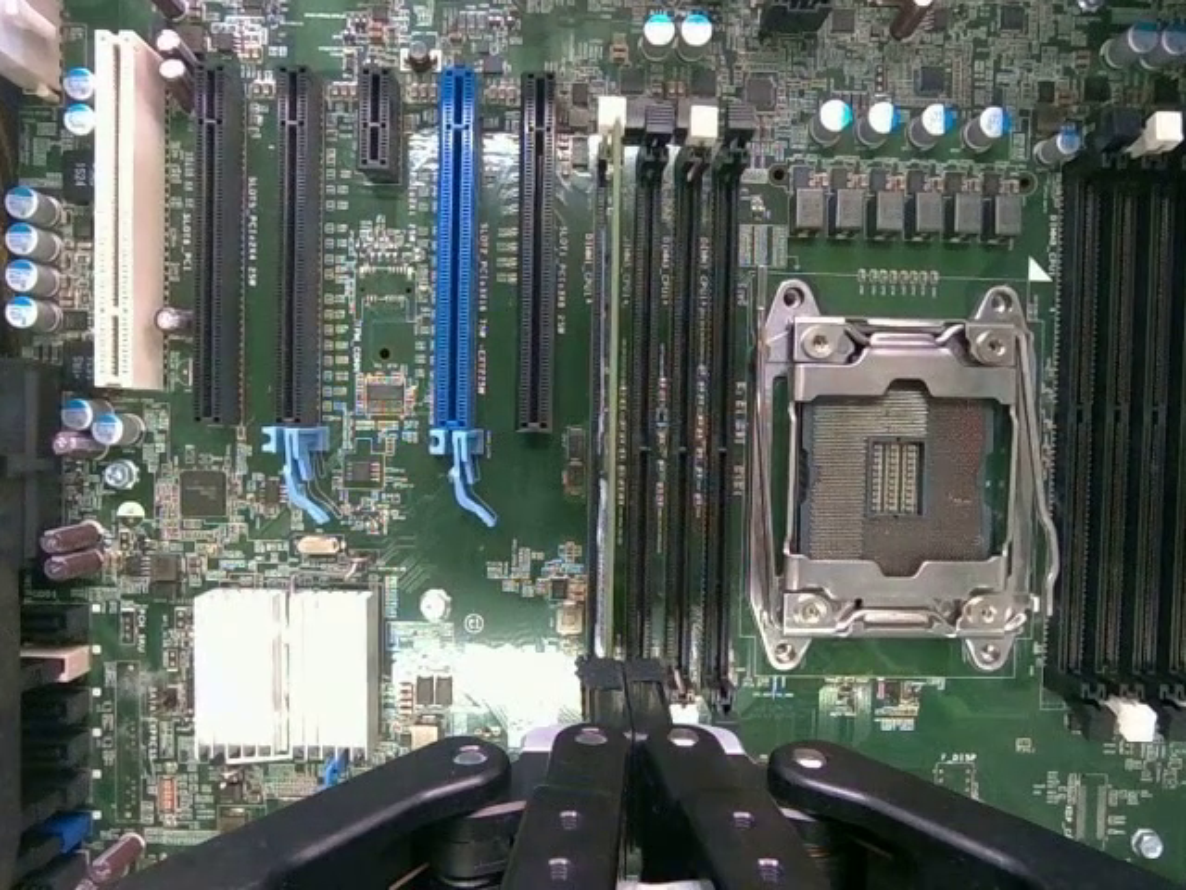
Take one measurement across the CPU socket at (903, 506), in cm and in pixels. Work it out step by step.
True span ~ 8.3 cm
Edge pixels: (903, 319), (903, 636)
Span in pixels = 636 - 319 = 317 px
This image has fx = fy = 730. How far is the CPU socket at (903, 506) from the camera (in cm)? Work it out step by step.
Depth = focal length * true span / span in pixels = 730 * 8.3 / 317 = 19.1 cm
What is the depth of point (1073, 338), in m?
0.19
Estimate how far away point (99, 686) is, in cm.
19.0
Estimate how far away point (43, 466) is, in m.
0.18
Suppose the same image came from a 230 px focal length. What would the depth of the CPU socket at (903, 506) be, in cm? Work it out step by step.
Depth = focal length * true span / span in pixels = 230 * 8.3 / 317 = 6.0 cm
